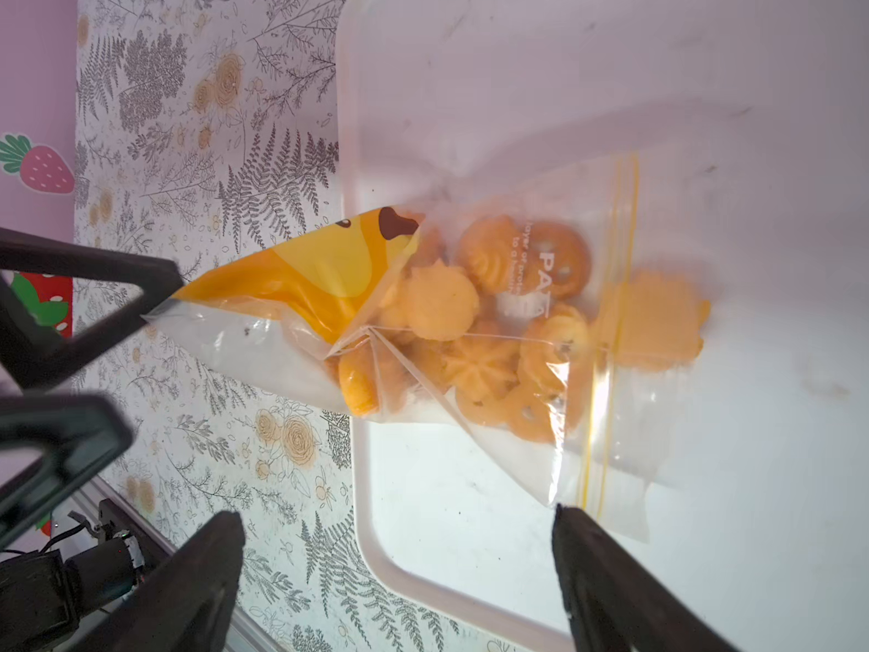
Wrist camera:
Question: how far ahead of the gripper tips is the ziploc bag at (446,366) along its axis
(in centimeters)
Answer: 9.3

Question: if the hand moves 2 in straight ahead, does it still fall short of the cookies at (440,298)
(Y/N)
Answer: Y

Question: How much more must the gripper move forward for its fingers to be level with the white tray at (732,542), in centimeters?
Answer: 4.4

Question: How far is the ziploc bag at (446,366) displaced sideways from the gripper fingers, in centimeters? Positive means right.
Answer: 2.4

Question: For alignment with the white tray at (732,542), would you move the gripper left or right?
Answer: right

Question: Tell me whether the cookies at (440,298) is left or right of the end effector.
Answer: right

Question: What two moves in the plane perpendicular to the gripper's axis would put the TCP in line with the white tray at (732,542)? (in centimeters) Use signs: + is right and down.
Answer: 14.7, 6.5

